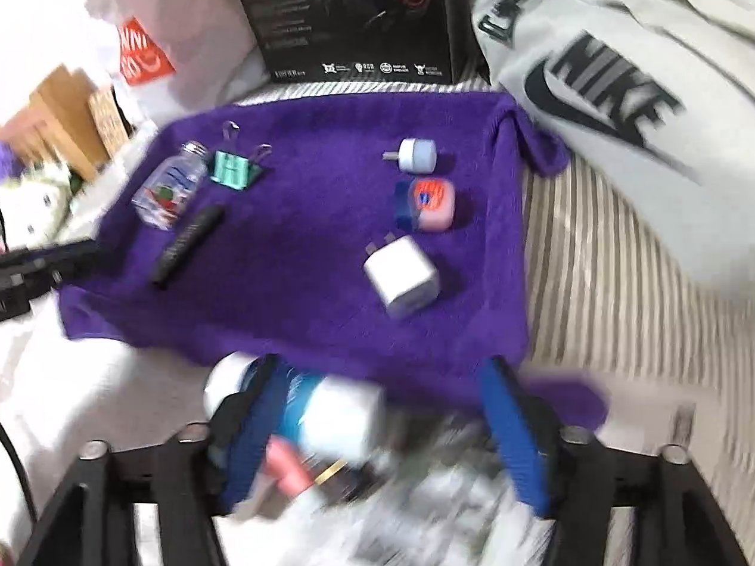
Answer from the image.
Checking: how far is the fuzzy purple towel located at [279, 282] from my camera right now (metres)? approximately 0.222 m
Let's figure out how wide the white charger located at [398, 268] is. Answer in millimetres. approximately 31 mm
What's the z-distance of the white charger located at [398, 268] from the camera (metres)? approximately 0.183 m
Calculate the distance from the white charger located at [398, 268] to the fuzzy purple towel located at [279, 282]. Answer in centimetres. approximately 8.3 cm
